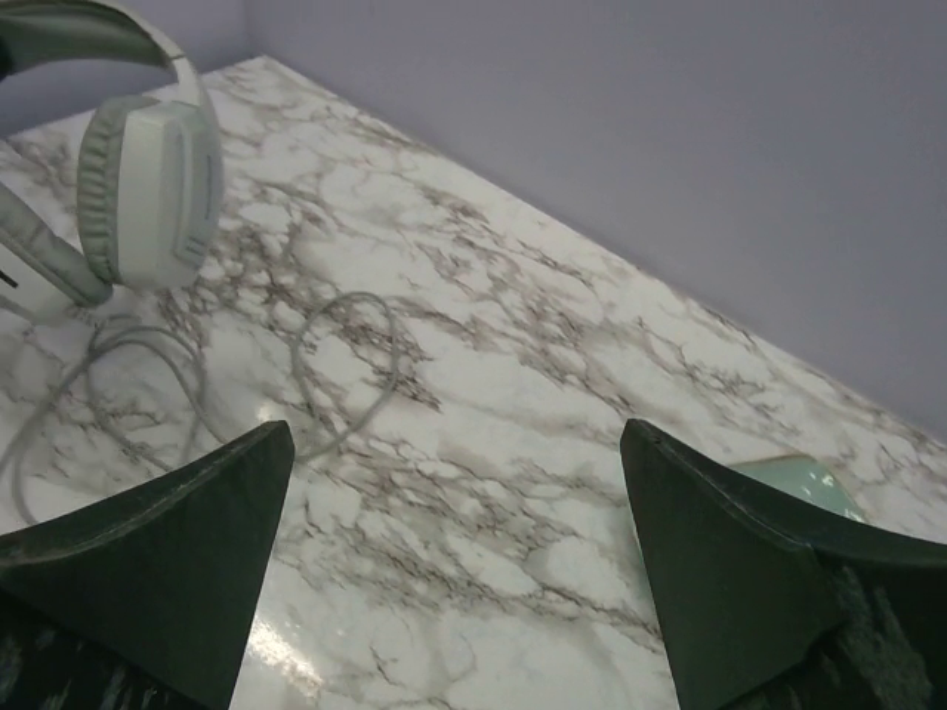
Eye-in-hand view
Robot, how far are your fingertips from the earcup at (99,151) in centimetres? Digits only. 28.3
